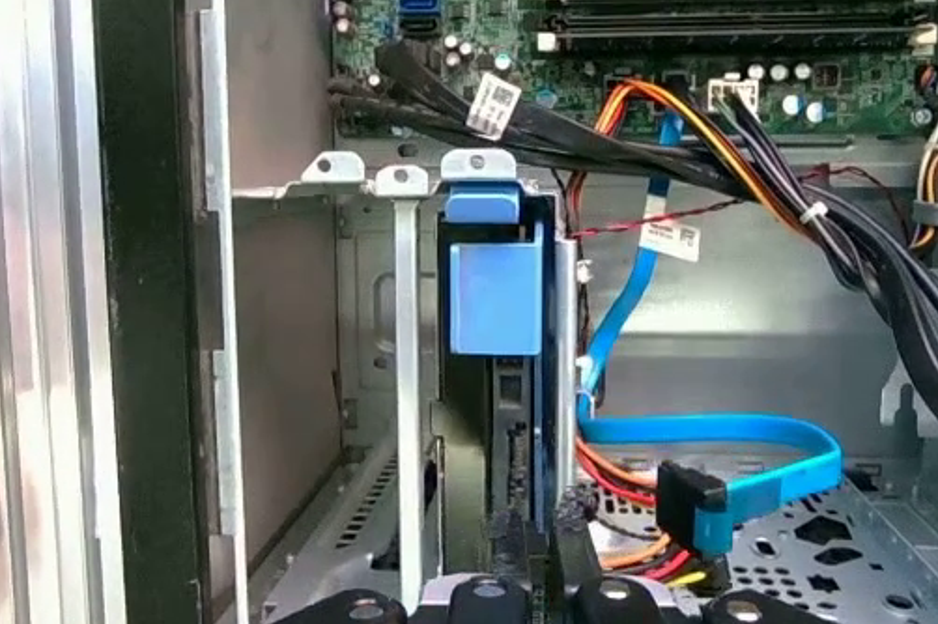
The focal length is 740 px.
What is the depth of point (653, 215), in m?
0.263
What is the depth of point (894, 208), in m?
0.304
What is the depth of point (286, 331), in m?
0.267
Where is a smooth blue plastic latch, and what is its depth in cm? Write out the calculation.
Location: (496, 296)
Edges: (497, 243), (497, 355)
Apparent span = 355 - 243 = 112 px
Physical span ~ 2.6 cm
Depth = focal length * physical span / apparent span = 740 * 2.6 / 112 = 17.2 cm
